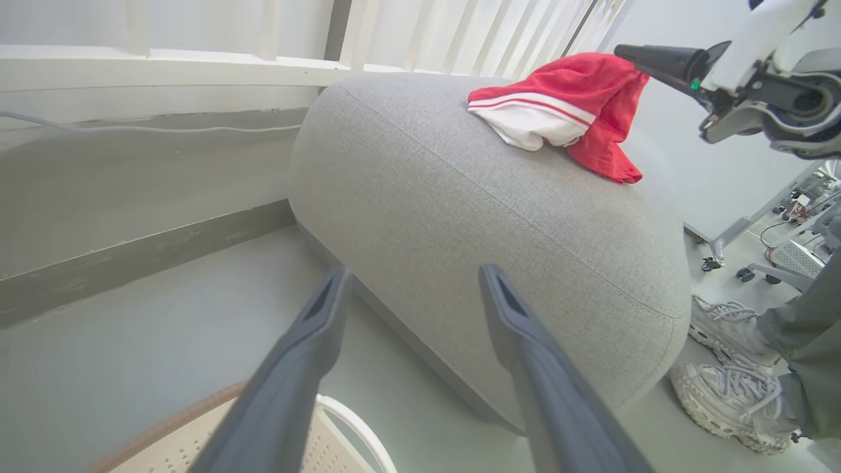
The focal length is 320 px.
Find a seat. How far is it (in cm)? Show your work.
Position in the image: (473, 210)
Opposite edges: (308, 113), (663, 374)
Apparent size = √((663 - 308)² + (374 - 113)²) = 441 px
True size ≈ 53.0 cm
Distance = focal length · true size / apparent size = 320 · 53.0 / 441 = 38.5 cm
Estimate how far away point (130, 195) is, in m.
0.476
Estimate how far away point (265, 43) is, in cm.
55.2
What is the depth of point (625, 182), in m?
0.445
